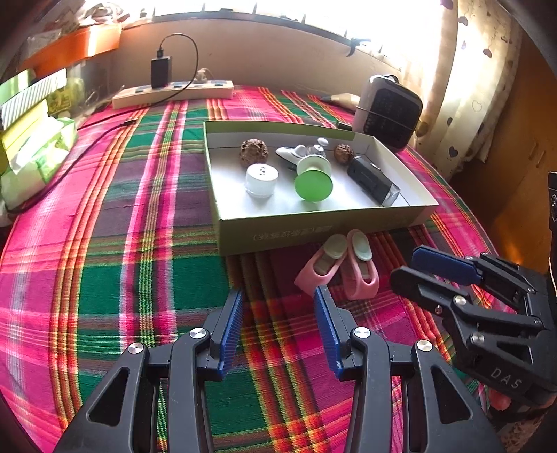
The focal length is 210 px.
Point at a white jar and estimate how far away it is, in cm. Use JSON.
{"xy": [260, 179], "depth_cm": 16.9}
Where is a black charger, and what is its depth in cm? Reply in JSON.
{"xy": [161, 72], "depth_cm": 27.5}
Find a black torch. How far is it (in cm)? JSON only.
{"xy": [372, 181], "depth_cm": 21.2}
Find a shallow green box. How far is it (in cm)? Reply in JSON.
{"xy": [313, 230], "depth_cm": 14.7}
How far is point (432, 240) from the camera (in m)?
0.212
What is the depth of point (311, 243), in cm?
16.6
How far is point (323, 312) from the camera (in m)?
0.094
